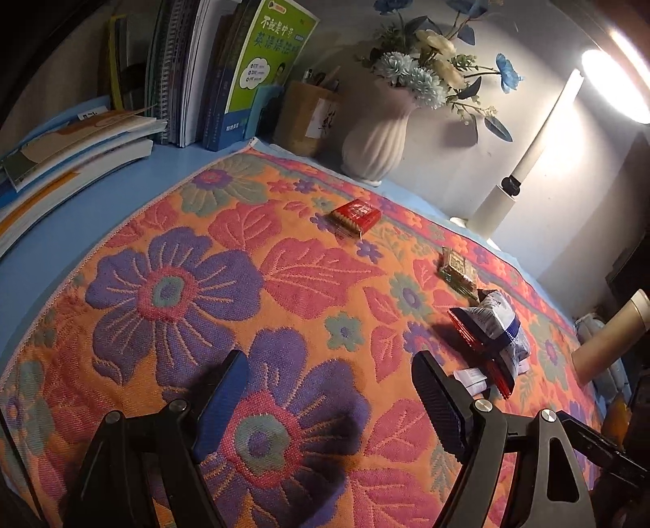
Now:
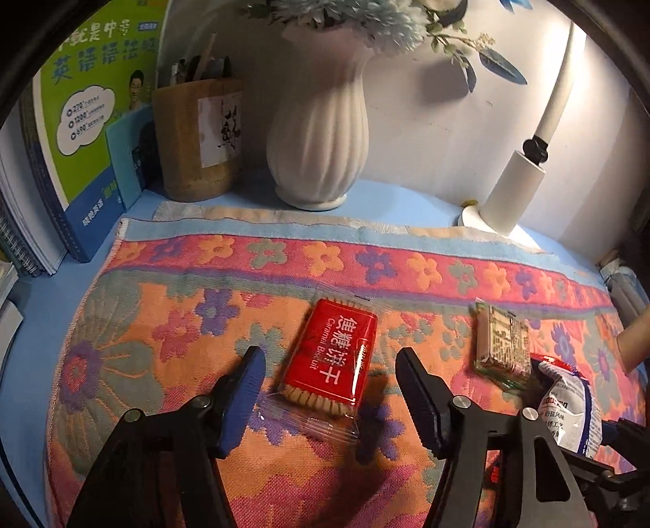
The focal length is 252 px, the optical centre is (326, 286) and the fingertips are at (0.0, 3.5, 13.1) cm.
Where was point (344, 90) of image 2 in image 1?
[396, 121]
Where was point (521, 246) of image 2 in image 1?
[486, 242]
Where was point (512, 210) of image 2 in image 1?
[488, 224]
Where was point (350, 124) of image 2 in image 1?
[394, 140]
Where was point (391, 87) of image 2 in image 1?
[426, 131]
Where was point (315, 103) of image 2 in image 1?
[379, 124]
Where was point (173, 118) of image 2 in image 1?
[301, 102]
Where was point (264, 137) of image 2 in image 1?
[345, 133]
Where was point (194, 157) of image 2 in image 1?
[304, 128]
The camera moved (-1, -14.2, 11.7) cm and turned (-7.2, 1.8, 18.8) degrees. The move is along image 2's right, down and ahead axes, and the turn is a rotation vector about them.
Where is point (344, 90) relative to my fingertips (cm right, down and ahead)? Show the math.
In image 1: (396, 121)
Lens distortion: too large to triangulate
Depth ≈ 14.8 cm
Right of the camera ≈ 1.4 cm
Down from the camera ≈ -15.0 cm
From the fingertips = (right, down, depth) - fingertips = (1.4, -15.0, 14.8) - (0.0, 3.5, 13.1) = (1.4, -18.5, 1.7) cm
Is that point where the fingertips would close? no
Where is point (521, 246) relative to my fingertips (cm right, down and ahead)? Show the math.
In image 1: (486, 242)
Lens distortion: too large to triangulate
Depth ≈ 22.0 cm
Right of the camera ≈ 22.1 cm
Down from the camera ≈ -4.6 cm
From the fingertips = (right, down, depth) - fingertips = (22.1, -4.6, 22.0) - (0.0, 3.5, 13.1) = (22.1, -8.1, 8.9) cm
Is that point where the fingertips would close? no
